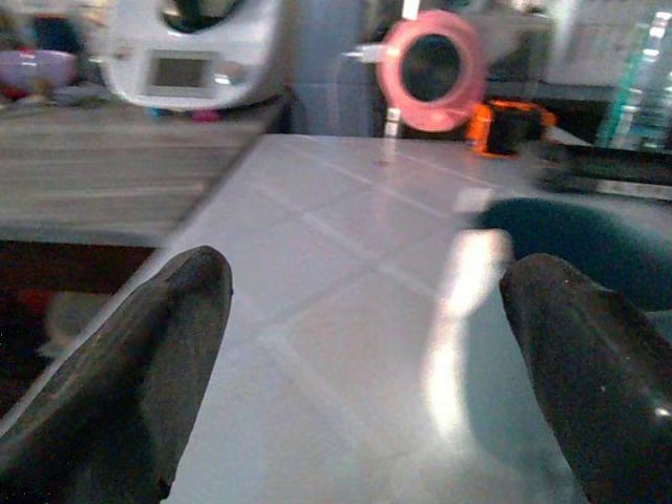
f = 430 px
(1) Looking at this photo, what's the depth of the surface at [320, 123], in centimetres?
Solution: 91.8 centimetres
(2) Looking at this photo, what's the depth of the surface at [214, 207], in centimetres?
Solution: 38.5 centimetres
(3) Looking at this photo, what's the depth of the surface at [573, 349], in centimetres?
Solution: 7.2 centimetres
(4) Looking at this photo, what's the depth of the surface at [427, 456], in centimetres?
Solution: 16.6 centimetres
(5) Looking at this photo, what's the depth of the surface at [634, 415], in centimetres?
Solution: 5.9 centimetres
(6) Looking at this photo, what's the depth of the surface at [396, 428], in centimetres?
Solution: 17.8 centimetres
